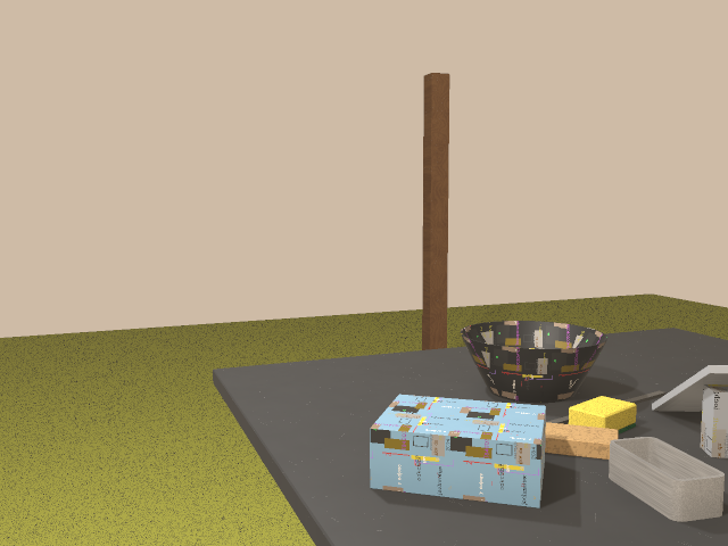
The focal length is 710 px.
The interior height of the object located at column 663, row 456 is 4 centimetres.
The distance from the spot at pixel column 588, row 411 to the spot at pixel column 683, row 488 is 26 centimetres.
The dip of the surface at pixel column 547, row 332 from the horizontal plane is 66°.
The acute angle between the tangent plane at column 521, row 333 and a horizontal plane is 65°.
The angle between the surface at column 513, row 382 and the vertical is 28°.
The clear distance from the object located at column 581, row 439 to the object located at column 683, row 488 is 4 centimetres.
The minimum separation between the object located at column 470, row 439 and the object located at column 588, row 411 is 12 centimetres.
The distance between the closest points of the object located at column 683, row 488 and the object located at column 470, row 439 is 8 centimetres.
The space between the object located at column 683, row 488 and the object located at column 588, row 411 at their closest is 11 centimetres.
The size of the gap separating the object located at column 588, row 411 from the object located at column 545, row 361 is 7 centimetres.
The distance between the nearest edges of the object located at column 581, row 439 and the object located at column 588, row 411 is 1 centimetre.
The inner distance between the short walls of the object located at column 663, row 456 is 12 centimetres.
